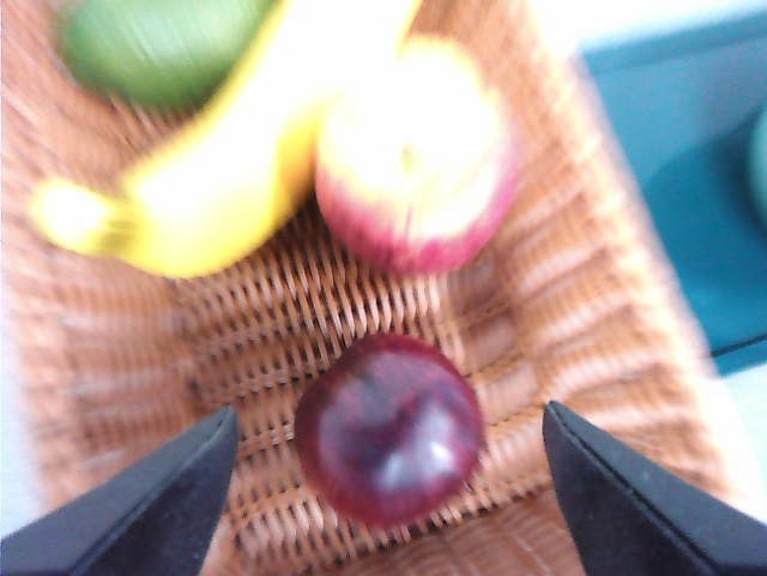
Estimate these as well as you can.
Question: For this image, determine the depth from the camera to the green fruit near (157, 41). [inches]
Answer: Roughly 7.6 in

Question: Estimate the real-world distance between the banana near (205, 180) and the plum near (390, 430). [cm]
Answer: Roughly 9.7 cm

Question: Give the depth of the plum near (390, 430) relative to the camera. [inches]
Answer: Roughly 6.1 in

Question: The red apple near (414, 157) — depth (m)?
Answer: Roughly 0.170 m

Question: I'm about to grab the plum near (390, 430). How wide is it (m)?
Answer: Roughly 0.055 m

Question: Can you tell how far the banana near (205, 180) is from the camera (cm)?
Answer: Roughly 17.4 cm

